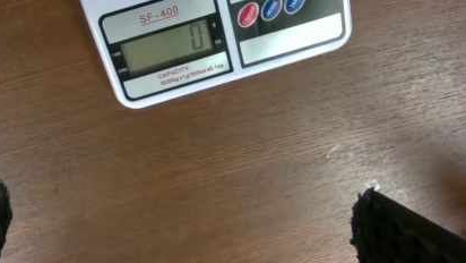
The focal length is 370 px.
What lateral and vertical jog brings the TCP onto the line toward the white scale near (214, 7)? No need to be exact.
15mm right / 15mm up.
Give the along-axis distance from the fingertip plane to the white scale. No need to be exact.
~139mm.
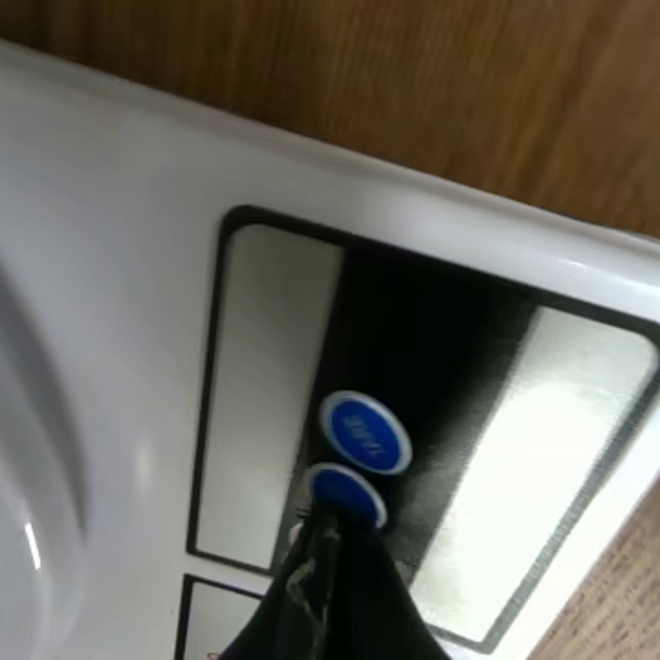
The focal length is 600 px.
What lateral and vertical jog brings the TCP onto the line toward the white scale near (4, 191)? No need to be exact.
45mm left / 54mm up.
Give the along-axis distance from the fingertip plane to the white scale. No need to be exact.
~8mm.
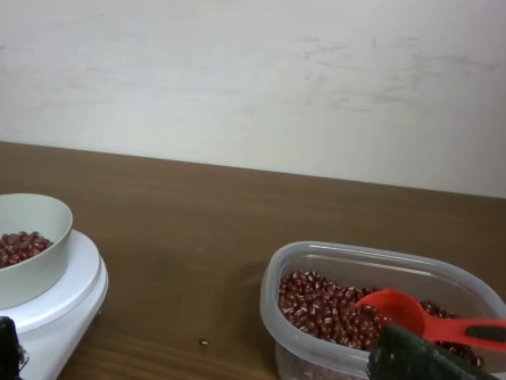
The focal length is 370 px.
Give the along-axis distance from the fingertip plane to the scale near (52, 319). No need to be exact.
~151mm.
